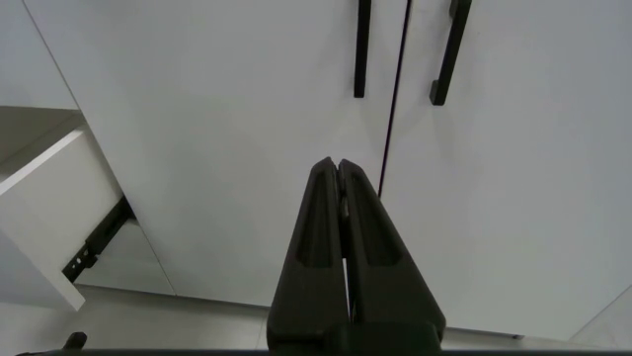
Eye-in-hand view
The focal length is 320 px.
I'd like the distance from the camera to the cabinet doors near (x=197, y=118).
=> 375 mm
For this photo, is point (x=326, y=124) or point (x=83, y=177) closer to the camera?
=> Point (x=326, y=124)
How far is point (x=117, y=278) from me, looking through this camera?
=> 644 mm
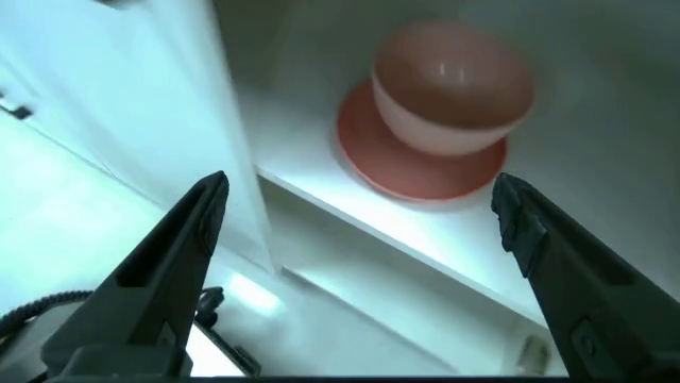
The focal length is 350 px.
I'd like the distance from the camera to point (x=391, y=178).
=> 288 mm
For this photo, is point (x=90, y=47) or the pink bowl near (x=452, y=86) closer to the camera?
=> Point (x=90, y=47)
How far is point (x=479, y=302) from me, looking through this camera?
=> 508 mm
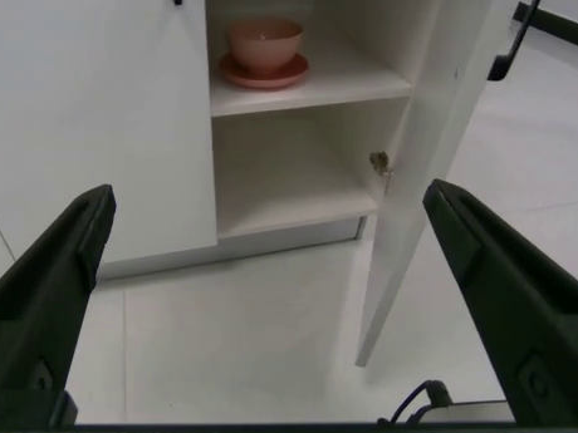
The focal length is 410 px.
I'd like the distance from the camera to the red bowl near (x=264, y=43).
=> 691 mm
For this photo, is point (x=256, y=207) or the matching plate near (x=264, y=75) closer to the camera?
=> The matching plate near (x=264, y=75)
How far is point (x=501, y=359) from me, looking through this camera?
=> 99 mm
